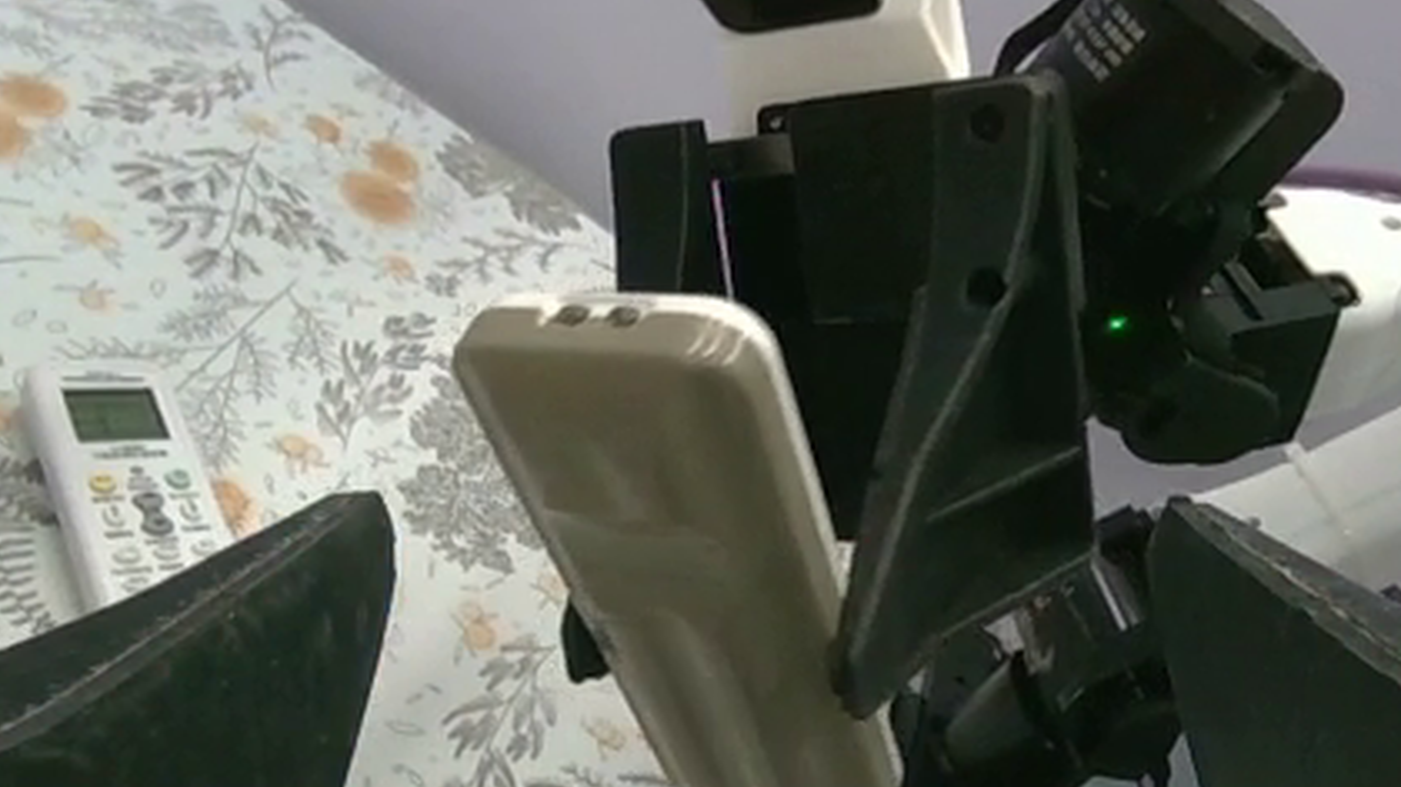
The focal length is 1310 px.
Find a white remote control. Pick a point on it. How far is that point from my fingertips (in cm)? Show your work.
Where the fingertips would meet: pixel (772, 527), depth ≈ 14.9 cm
White remote control: pixel (138, 515), depth ≈ 42.7 cm
Ahead = object depth - fingertip depth = 42.7 - 14.9 = 27.8 cm
Right of the fingertips ≈ -21.1 cm
Down from the fingertips ≈ 3.0 cm
Total distance = sqrt(ahead^2 + right^2 + down^2) = sqrt(27.8^2 + (-21.1)^2 + 3.0^2) = 35.0 cm
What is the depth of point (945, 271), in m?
0.247
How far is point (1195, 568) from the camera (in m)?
0.136
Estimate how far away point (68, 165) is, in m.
0.559
